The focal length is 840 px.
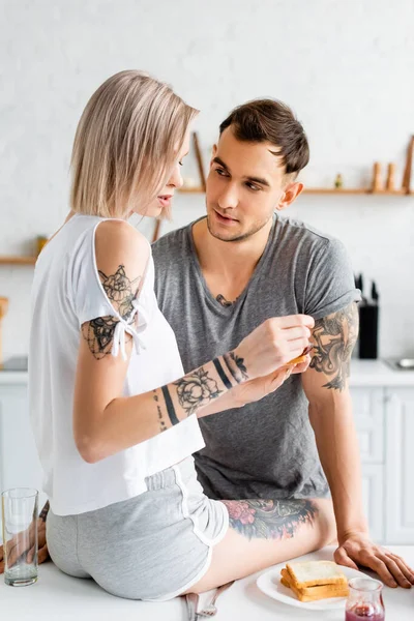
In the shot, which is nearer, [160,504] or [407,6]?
[160,504]

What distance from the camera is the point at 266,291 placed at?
206 centimetres

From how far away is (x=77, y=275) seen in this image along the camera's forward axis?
1374mm

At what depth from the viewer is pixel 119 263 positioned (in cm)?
136

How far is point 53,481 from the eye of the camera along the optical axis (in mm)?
1524

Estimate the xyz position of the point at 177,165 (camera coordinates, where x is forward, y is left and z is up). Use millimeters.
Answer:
(1549, 54, 268)

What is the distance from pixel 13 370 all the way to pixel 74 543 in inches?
82.8

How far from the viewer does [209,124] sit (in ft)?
12.8

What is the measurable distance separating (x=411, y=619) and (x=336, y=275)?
0.85 meters

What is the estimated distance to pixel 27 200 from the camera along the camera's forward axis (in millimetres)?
3998

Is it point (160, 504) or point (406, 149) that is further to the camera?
point (406, 149)

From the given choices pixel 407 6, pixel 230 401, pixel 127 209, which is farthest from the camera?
pixel 407 6

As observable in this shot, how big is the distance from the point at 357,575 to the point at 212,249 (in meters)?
0.90

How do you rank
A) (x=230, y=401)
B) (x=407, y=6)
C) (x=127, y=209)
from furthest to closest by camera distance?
(x=407, y=6) → (x=230, y=401) → (x=127, y=209)

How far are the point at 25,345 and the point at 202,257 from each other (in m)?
2.07

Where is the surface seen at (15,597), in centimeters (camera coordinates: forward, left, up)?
(153, 35, -52)

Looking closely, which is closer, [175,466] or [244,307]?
[175,466]

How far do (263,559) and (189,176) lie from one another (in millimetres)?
2573

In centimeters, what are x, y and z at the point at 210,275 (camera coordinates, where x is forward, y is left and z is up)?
(213, -1, 9)

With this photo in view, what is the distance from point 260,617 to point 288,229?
1.02 metres

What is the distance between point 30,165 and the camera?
13.0ft

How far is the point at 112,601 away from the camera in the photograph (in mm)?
1533

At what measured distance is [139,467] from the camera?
1.48 metres
